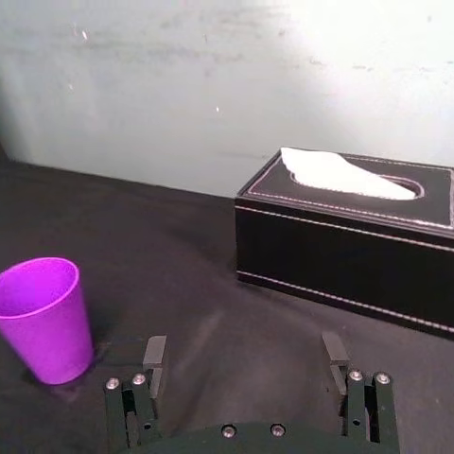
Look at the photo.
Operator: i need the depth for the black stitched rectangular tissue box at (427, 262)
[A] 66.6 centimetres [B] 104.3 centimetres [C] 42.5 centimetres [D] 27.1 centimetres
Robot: D
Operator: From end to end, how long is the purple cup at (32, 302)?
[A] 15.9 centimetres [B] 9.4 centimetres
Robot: B
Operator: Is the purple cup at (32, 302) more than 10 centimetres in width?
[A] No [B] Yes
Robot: A
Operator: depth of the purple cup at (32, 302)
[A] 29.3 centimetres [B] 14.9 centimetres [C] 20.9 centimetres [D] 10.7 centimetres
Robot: A
